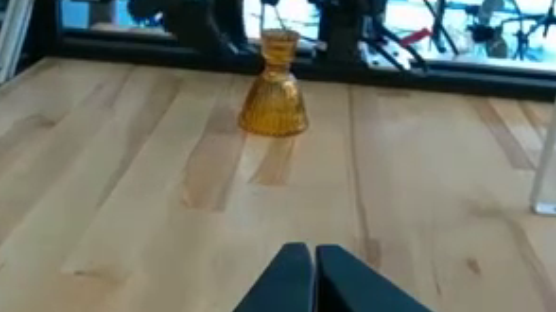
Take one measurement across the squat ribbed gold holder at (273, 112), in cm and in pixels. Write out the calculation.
Actual span ≈ 9.7 cm
Opposite edges: (273, 31), (273, 135)
Span in pixels = 135 - 31 = 104 px
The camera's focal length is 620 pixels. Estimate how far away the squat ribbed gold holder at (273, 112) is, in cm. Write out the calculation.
Distance = focal length · actual span / span in pixels = 620 · 9.7 / 104 = 57.8 cm
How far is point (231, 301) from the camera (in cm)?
35.7
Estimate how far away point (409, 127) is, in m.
0.626
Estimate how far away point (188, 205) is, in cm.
45.4
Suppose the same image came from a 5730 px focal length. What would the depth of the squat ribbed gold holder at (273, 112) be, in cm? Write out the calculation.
Distance = focal length · actual span / span in pixels = 5730 · 9.7 / 104 = 534.4 cm
